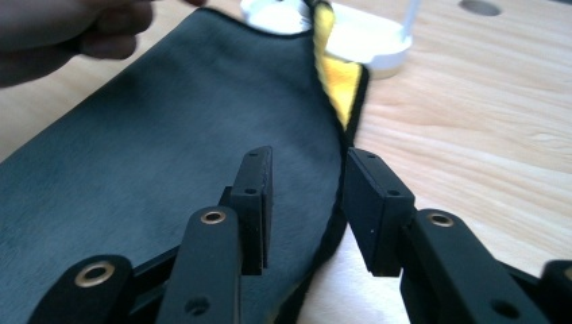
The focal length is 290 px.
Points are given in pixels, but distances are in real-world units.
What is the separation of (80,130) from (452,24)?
382 millimetres

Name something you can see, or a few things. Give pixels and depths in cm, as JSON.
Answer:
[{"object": "yellow underside", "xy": [340, 84], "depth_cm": 23.5}]

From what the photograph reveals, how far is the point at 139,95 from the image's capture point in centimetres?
22.0

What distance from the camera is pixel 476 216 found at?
17.3 cm

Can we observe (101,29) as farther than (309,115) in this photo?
No

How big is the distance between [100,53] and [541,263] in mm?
265

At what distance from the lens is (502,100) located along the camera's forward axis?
24.6 cm

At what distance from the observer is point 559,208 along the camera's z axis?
17.9 cm

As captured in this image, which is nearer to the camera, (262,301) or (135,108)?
(262,301)

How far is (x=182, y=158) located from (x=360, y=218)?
134mm

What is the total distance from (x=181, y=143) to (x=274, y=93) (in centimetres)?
8.0

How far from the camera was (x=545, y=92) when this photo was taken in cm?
25.5

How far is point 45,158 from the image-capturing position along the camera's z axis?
17.8cm

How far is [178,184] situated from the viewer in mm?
176

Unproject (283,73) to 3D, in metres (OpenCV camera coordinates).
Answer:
(-0.001, -0.073, 0.238)

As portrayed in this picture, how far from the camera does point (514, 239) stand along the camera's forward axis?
165mm

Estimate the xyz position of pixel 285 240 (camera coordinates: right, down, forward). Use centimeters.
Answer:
(0.0, 4.1, 15.4)
